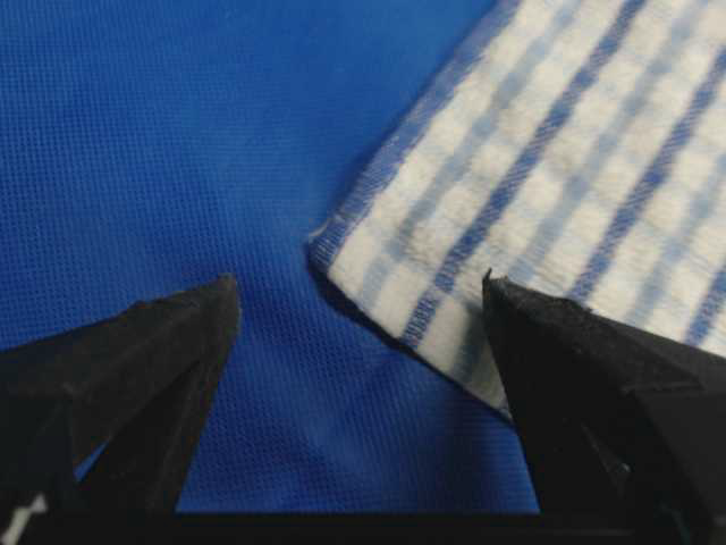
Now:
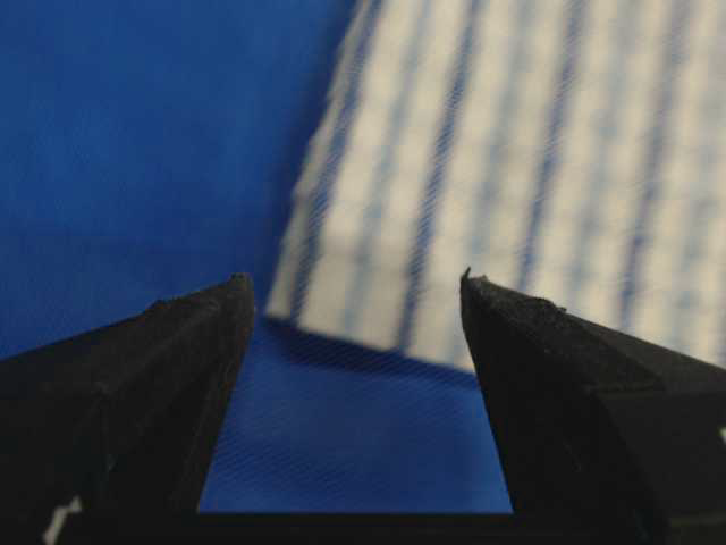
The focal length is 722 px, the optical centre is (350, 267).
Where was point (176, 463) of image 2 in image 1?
on the gripper
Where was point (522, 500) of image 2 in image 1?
on the gripper
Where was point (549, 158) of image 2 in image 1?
out of view
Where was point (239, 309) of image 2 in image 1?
on the gripper
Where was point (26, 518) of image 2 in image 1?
on the gripper
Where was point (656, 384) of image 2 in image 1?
on the gripper
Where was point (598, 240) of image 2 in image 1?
out of view
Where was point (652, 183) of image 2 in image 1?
out of view
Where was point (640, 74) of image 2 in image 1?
out of view
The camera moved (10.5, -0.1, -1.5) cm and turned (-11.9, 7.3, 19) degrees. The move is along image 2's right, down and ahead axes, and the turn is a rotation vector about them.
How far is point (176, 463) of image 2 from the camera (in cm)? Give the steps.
Same point in image 1: it moves with the camera, so can't triangulate
Depth ≈ 12.8 cm
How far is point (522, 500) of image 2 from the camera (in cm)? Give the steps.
Same point in image 1: it moves with the camera, so can't triangulate
Depth ≈ 12.9 cm
